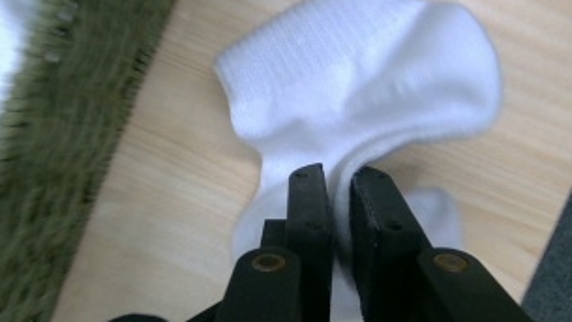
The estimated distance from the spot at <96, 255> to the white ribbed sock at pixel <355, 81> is 13 cm.
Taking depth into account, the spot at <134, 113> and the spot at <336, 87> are 10 cm apart.
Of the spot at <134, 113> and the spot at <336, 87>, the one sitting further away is the spot at <134, 113>.
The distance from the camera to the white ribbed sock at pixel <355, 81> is 11 cm.
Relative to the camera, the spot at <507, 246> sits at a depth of 17 cm.
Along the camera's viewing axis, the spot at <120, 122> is 16 cm out.
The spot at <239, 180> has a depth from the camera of 17 cm.
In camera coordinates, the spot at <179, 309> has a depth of 17 cm.
